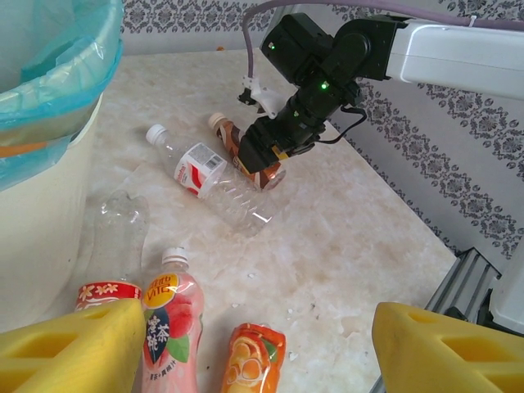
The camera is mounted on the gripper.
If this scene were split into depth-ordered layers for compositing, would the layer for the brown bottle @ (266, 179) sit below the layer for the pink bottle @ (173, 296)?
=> yes
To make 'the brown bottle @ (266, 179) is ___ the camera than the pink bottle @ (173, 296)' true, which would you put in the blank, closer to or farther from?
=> farther from
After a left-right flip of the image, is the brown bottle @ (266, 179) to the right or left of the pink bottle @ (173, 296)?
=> left
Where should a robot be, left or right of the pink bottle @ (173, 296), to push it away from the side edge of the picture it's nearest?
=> left
